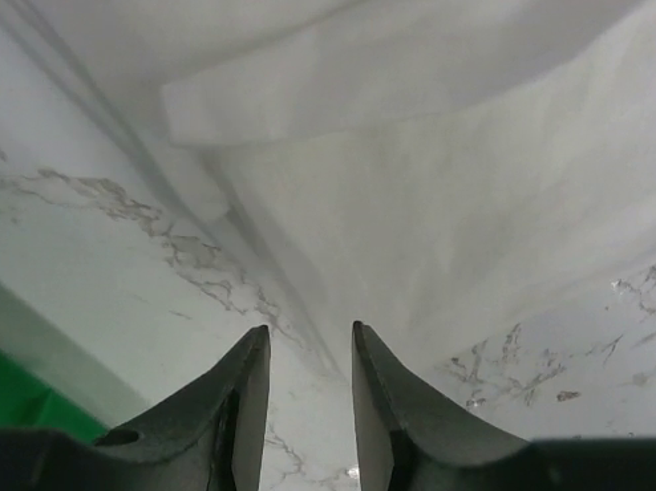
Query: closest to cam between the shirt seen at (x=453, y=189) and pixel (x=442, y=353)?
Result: shirt seen at (x=453, y=189)
